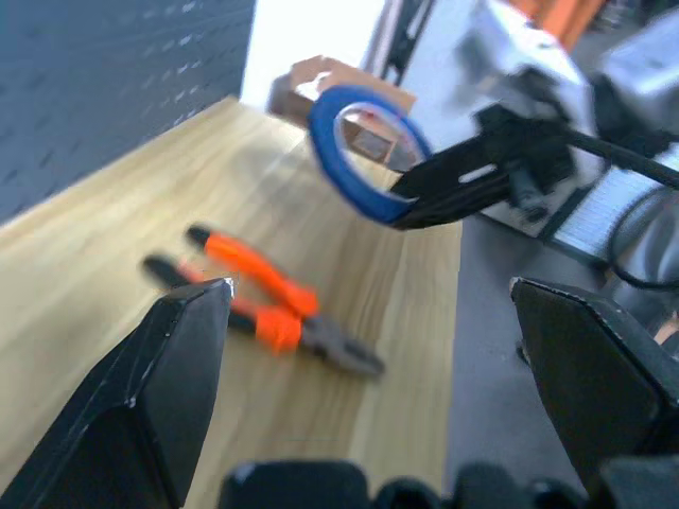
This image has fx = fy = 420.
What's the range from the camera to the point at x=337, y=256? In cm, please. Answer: roughly 33.3 cm
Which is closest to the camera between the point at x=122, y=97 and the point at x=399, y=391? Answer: the point at x=399, y=391
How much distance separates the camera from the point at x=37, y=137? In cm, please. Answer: roughly 24.4 cm
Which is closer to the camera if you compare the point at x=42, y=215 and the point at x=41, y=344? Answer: the point at x=41, y=344
